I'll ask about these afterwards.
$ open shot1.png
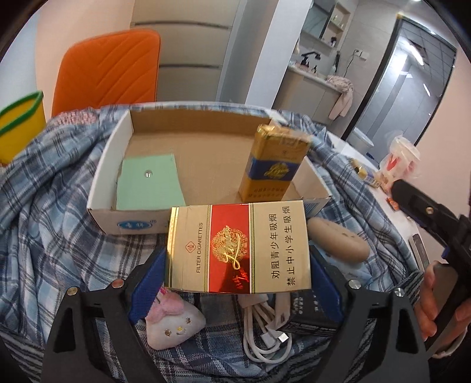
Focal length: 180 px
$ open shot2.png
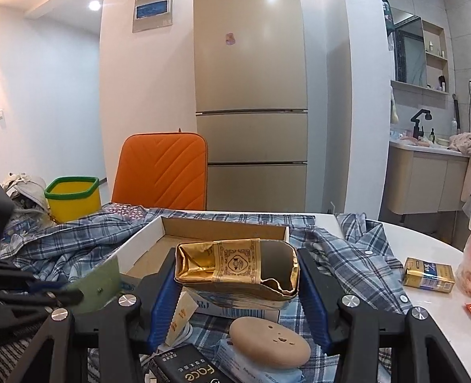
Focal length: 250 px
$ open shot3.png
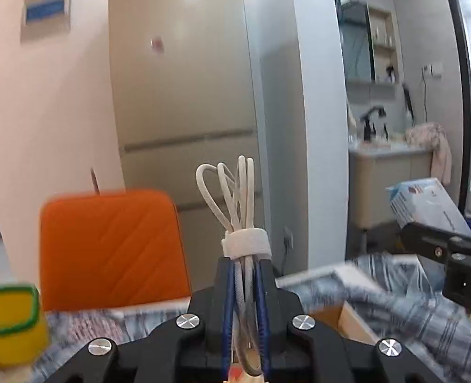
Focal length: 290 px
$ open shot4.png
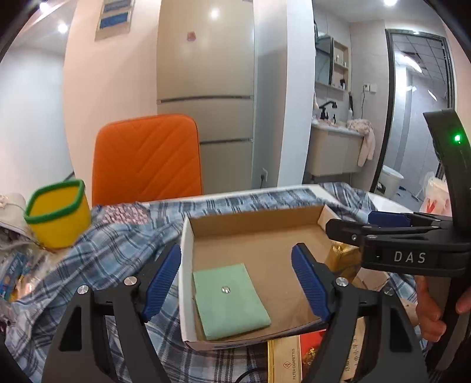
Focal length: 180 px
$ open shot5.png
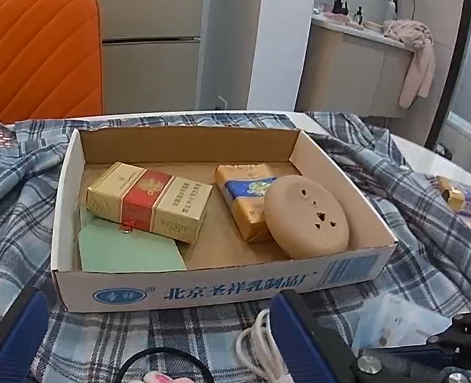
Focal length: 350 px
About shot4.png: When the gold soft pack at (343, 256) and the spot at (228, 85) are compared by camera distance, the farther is the spot at (228, 85).
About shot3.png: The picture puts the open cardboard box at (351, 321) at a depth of 32.8cm.
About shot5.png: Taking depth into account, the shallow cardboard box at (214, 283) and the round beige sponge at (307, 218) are 10.2cm apart.
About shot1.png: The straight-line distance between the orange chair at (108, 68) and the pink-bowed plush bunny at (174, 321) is 52.5cm.
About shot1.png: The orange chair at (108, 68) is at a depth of 28.4cm.
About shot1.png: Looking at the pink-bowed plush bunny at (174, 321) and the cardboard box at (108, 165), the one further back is the cardboard box.
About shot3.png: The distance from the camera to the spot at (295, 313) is 8.9cm.
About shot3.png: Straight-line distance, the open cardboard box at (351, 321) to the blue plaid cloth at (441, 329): 12.7cm.
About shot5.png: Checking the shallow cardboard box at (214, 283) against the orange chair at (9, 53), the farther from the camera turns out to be the orange chair.
